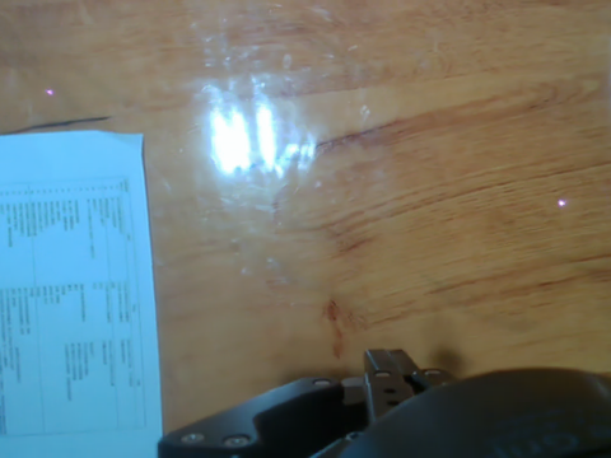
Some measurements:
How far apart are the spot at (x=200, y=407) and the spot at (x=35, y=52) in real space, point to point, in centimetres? Approx. 33.6cm
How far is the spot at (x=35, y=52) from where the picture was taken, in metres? Approx. 0.488m
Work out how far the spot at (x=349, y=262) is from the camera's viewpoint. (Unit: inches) Approx. 19.8in
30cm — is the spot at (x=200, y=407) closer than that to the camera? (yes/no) No
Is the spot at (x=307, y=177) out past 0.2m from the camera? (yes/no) Yes
